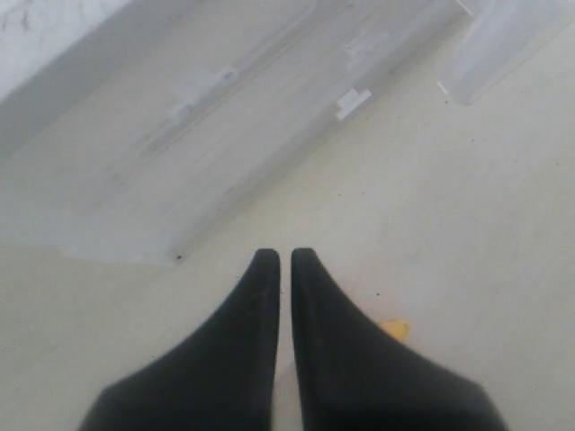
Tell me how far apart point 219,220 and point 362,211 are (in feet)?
0.360

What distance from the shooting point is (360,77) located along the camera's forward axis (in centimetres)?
35.3

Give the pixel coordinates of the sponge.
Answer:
(395, 327)

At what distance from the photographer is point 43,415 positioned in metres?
0.329

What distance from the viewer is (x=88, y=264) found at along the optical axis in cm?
34.7

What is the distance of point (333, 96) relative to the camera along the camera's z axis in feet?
1.146

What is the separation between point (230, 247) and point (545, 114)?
0.257 meters

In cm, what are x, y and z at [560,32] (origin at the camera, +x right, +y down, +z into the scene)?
(21.2, -14.2, 34.3)

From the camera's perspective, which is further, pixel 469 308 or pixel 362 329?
pixel 469 308

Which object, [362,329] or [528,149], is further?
[528,149]

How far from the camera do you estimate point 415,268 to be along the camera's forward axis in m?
0.322

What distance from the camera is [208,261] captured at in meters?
0.338

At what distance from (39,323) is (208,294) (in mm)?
131

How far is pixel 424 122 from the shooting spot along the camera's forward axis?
341mm

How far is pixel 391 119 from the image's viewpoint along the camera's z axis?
34.4cm

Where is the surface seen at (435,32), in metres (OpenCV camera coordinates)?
(0.118, -0.147, 0.353)

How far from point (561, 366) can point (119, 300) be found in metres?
0.312
